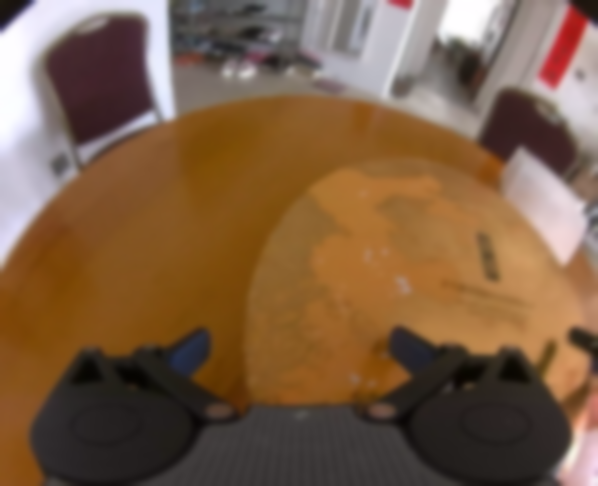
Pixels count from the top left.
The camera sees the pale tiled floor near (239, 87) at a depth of 190.4 cm.
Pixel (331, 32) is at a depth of 187.8 cm.
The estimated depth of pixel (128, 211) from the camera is 24.9 cm.
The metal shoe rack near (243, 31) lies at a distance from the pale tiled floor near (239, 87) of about 77.0 cm.
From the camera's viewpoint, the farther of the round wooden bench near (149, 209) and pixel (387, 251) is the round wooden bench near (149, 209).
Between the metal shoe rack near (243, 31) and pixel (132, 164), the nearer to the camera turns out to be pixel (132, 164).
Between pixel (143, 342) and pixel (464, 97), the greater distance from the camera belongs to pixel (464, 97).
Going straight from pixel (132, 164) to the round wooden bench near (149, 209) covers 8.9 cm.
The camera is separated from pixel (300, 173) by 32.4 cm.
